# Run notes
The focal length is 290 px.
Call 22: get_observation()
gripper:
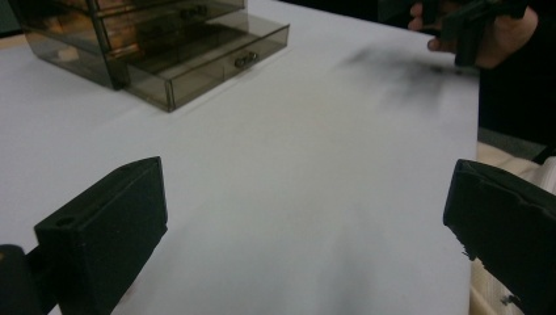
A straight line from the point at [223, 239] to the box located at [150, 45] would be 0.23 meters long.
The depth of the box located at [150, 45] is 0.29 meters.
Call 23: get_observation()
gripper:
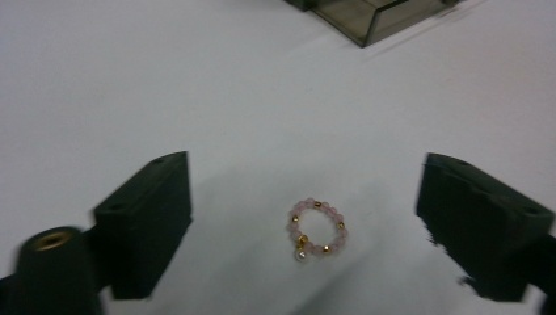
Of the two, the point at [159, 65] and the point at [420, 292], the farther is the point at [159, 65].
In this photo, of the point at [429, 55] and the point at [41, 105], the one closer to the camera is the point at [41, 105].
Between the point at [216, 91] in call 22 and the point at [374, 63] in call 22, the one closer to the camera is the point at [216, 91] in call 22.
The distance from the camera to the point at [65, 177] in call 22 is 0.19 meters.
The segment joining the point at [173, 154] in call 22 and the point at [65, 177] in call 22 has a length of 0.07 meters.
